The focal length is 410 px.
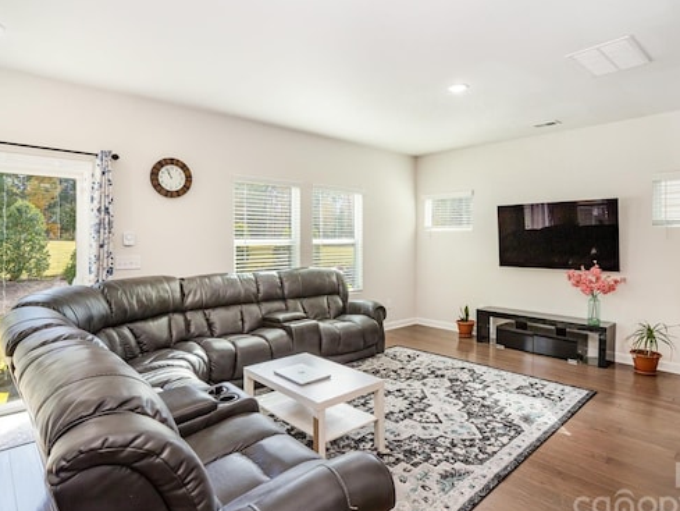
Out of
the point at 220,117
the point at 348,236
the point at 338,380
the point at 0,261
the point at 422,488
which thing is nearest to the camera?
the point at 422,488

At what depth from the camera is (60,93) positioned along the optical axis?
361 cm

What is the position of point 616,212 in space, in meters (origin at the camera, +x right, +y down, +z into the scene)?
(3.03, -0.47, 4.23)

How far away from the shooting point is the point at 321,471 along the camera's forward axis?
1.30 meters

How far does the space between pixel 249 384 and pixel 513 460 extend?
1833 mm

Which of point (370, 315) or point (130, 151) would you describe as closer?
point (130, 151)

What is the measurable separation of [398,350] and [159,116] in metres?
3.58

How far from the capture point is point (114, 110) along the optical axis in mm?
3871

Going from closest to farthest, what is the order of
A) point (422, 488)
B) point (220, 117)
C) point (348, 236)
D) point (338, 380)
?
point (422, 488)
point (338, 380)
point (220, 117)
point (348, 236)

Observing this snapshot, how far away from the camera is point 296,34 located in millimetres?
2635

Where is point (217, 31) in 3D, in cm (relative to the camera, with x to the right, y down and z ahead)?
(-76, -142, 265)

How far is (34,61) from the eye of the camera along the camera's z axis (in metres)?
3.22

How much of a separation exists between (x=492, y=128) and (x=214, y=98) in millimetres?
3068

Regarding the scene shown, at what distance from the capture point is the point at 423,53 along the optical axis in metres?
2.82

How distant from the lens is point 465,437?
276 cm

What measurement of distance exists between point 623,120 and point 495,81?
2.02 m

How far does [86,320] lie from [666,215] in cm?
531

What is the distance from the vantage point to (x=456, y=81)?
329cm

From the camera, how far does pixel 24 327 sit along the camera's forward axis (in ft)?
5.94

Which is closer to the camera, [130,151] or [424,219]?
[130,151]

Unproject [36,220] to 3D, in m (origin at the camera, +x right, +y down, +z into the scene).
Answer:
(-2.50, -0.29, 3.64)

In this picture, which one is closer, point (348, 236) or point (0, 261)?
point (0, 261)

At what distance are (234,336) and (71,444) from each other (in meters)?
3.05
